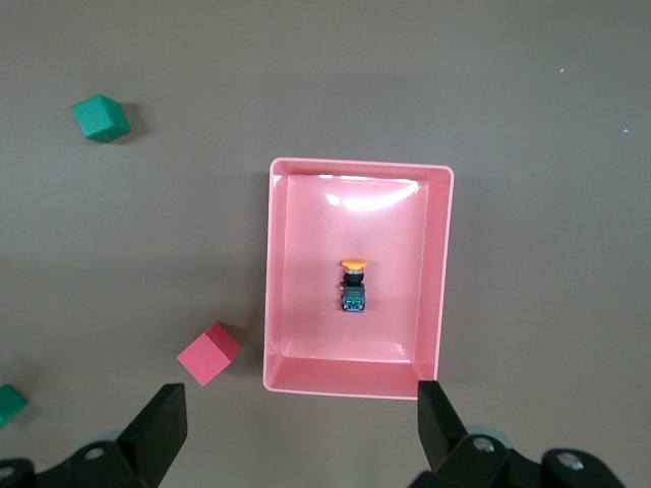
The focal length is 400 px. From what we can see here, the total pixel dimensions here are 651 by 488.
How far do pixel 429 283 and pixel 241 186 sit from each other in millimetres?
324

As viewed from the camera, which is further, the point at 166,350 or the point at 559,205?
the point at 166,350

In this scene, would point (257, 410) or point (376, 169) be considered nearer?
point (376, 169)

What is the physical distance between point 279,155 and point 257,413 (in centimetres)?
42.7

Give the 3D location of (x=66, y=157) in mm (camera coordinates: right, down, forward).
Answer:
(-417, -142, 623)

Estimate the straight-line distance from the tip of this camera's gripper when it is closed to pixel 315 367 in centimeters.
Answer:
46.9

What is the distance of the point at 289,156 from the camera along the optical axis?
61.2 cm

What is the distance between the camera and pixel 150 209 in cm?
62.8

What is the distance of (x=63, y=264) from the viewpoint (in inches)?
25.28

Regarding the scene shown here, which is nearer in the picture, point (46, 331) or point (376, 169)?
point (376, 169)

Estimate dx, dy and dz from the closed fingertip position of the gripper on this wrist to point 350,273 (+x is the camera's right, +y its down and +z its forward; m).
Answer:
(0.045, -0.017, 0.432)

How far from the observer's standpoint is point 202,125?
61.1 centimetres

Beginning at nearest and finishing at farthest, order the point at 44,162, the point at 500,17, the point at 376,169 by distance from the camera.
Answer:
the point at 376,169 < the point at 500,17 < the point at 44,162

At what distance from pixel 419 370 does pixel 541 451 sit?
0.267 meters

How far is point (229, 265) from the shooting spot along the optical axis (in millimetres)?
633

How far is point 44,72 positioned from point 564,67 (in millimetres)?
797

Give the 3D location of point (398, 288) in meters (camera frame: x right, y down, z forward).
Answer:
(0.111, 0.068, 0.625)

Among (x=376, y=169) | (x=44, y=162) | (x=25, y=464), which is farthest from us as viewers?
(x=44, y=162)

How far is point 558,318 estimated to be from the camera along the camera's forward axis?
24.57 inches

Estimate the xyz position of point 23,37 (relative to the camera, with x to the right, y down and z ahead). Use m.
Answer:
(-0.470, -0.322, 0.604)

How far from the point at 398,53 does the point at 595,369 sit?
59.2 cm

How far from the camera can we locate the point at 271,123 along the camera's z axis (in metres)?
0.607

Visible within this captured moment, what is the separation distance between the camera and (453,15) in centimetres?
58.1

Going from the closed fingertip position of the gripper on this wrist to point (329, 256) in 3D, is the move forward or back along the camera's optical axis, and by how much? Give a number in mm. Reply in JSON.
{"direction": "forward", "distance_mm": 460}

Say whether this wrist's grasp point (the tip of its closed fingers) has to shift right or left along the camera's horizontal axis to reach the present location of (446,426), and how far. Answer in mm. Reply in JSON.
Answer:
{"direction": "right", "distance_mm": 46}

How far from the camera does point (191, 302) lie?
2.106ft

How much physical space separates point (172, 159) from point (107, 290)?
243 millimetres
